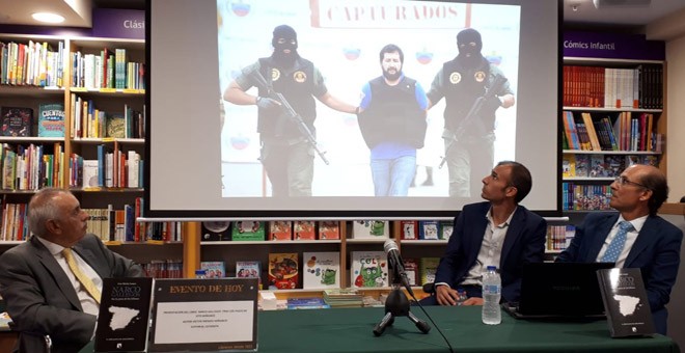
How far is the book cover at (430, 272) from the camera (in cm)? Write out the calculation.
Opposite edges: (429, 257), (429, 283)
Real span ≈ 22.0 cm
Span in the image = 283 - 257 = 26 px
Focal length ≈ 560 px
Distance = focal length · real span / span in the image = 560 · 22.0 / 26 = 473.8 cm
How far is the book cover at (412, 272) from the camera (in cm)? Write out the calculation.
Opposite edges: (410, 258), (412, 286)
Real span ≈ 23.5 cm
Span in the image = √((412 - 410)² + (286 - 258)²) = 28 px
Distance = focal length · real span / span in the image = 560 · 23.5 / 28 = 470.0 cm
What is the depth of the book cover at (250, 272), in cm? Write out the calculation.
Opposite edges: (259, 262), (259, 288)
Real span ≈ 21.1 cm
Span in the image = 288 - 262 = 26 px
Distance = focal length · real span / span in the image = 560 · 21.1 / 26 = 454.5 cm
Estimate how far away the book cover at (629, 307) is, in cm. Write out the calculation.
Opposite edges: (617, 267), (634, 336)
Real span ≈ 23.0 cm
Span in the image = √((634 - 617)² + (336 - 267)²) = 71 px
Distance = focal length · real span / span in the image = 560 · 23.0 / 71 = 181.4 cm
